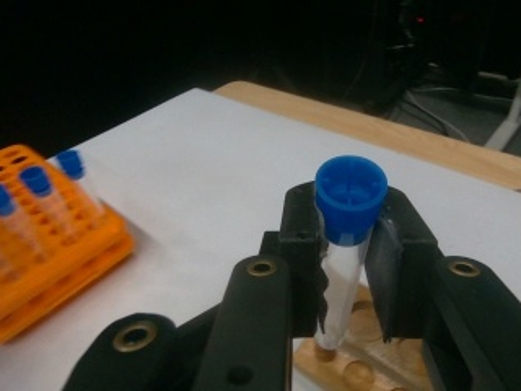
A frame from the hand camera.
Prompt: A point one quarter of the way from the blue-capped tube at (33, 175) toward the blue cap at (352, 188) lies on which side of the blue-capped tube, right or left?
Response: Right

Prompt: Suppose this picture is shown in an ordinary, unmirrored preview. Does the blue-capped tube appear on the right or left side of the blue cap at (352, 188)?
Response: Left

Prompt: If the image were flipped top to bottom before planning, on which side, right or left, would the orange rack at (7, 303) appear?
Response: Left

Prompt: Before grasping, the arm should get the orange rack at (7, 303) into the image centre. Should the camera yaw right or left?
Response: Left

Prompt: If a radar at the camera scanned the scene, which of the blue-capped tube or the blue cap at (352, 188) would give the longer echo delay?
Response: The blue-capped tube

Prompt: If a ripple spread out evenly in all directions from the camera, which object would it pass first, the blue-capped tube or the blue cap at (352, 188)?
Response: The blue cap

